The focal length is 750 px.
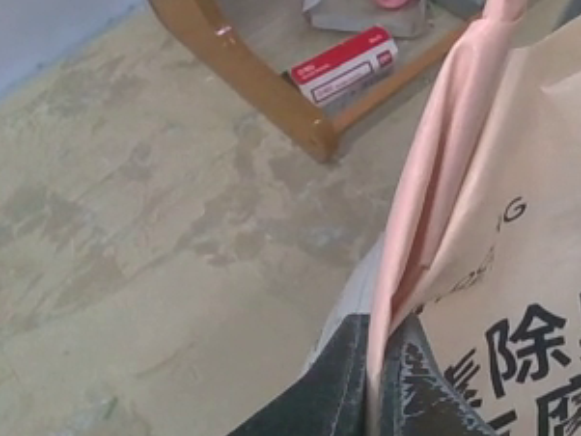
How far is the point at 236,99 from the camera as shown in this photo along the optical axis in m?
0.511

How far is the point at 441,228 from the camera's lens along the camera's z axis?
5.23 inches

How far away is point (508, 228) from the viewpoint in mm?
163

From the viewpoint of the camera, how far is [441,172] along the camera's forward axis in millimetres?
130

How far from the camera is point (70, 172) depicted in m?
0.500

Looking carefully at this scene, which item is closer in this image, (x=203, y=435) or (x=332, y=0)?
(x=203, y=435)

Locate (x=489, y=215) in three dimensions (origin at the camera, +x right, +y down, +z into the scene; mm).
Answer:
(40, -1, 146)

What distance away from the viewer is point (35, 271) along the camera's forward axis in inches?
18.27

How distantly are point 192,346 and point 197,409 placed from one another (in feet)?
0.118

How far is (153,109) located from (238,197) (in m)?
0.096

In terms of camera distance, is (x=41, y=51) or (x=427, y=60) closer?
(x=427, y=60)

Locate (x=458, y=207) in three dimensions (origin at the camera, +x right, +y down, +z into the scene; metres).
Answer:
(0.030, -0.002, 0.133)

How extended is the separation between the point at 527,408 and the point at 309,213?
0.276 meters

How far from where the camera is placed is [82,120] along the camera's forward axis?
0.522 metres

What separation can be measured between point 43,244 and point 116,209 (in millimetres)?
45

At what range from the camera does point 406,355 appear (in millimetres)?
121

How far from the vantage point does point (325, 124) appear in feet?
1.456

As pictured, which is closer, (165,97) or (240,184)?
(240,184)

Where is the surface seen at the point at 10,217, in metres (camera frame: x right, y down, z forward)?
(-0.166, -0.001, 0.488)

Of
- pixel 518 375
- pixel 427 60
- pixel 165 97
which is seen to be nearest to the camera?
pixel 518 375

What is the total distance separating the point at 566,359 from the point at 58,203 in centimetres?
36.9

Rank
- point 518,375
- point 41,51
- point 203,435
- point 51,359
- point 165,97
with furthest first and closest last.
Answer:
point 41,51
point 165,97
point 51,359
point 203,435
point 518,375

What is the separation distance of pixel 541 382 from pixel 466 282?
5.1cm
